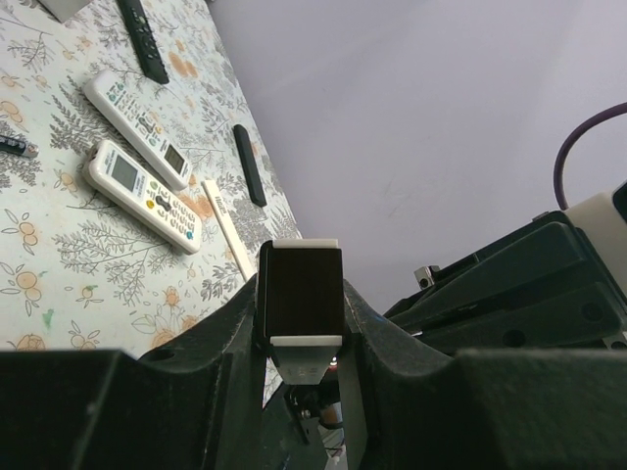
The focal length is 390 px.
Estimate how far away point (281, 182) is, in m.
0.846
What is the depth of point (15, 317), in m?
0.225
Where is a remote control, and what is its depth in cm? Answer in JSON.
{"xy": [112, 171], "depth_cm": 31.5}
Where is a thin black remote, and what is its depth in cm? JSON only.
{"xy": [256, 188], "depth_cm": 63.9}
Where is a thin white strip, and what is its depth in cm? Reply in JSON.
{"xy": [212, 191], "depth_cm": 50.4}
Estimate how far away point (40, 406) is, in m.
0.031
